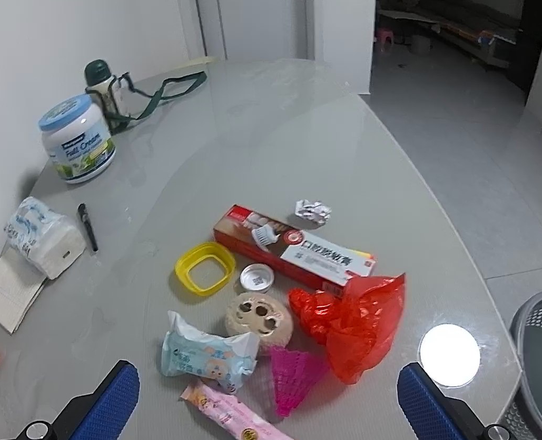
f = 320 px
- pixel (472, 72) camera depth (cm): 325
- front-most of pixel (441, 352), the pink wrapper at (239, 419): pink wrapper at (239, 419)
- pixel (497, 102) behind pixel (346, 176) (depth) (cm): 209
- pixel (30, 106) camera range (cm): 64
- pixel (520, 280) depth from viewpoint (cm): 118
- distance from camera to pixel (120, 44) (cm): 125
